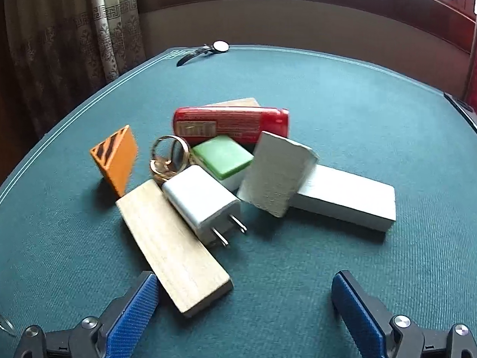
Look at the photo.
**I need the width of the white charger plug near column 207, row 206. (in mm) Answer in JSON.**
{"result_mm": 29}

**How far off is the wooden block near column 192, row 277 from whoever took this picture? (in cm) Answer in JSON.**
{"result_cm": 10.9}

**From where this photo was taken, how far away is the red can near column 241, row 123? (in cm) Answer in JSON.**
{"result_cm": 16.5}

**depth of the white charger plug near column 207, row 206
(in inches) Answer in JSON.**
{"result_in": 4.9}

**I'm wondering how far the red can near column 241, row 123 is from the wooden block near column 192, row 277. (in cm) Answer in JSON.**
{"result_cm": 11.2}

